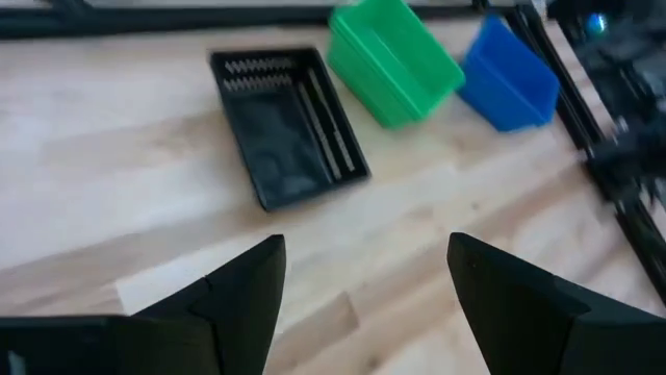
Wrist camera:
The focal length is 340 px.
In this image, the depth of the black basket located at x=287, y=130 is roughly 370 millimeters.
The camera depth at the spot at pixel x=552, y=188 is 560 millimeters.
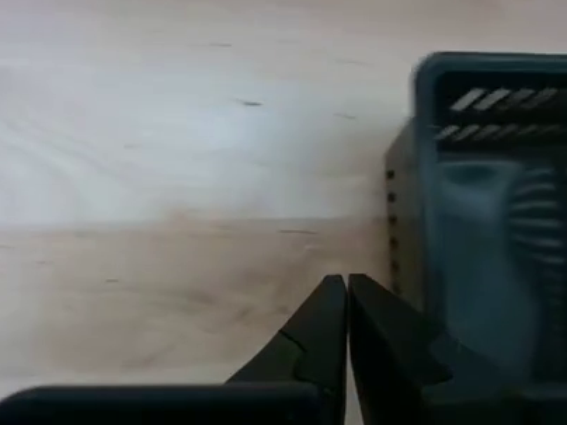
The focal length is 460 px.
In this image, the depth of the black basket located at x=566, y=226 is roughly 157 millimeters.
The camera depth at the spot at pixel x=131, y=378 is 136 millimeters.
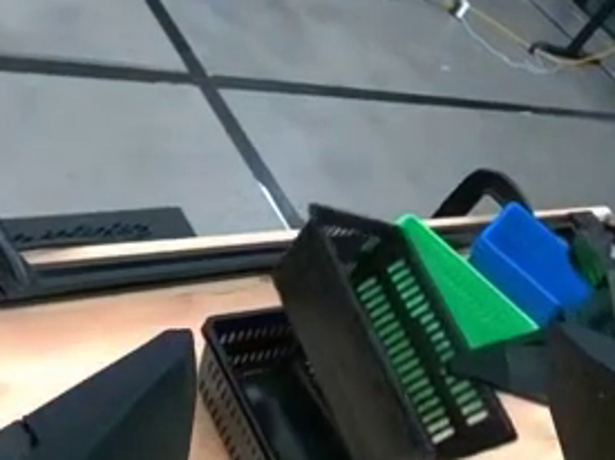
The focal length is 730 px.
In this image, the depth of the spot at pixel x=452, y=45 is roughly 3839 millimeters.
The camera depth at the spot at pixel x=452, y=217 is 804 millimeters.
